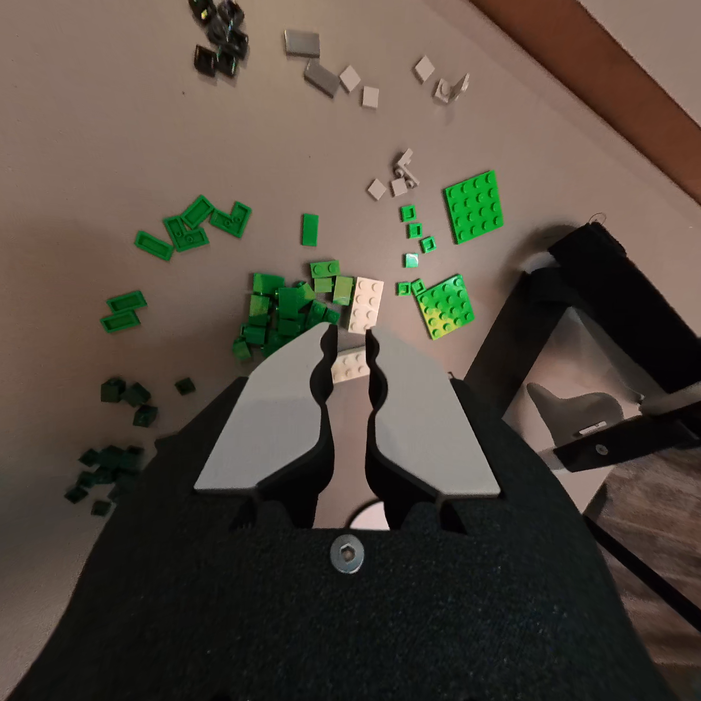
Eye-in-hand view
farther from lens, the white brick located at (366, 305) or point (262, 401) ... the white brick located at (366, 305)
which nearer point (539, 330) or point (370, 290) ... point (370, 290)
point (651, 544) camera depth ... 153.7 centimeters
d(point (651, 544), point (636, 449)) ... 221.8 centimeters
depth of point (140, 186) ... 14.1 centimeters
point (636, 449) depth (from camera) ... 14.5 centimeters
